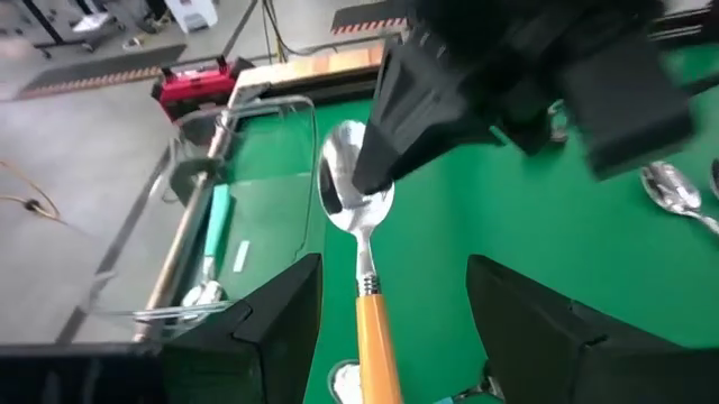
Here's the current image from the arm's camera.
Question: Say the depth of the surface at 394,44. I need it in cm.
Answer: 16.9

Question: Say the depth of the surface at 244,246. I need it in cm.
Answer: 41.2

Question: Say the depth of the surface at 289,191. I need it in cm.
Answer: 46.1

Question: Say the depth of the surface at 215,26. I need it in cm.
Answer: 337.5

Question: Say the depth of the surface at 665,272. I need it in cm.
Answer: 31.1

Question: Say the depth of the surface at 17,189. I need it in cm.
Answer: 213.9

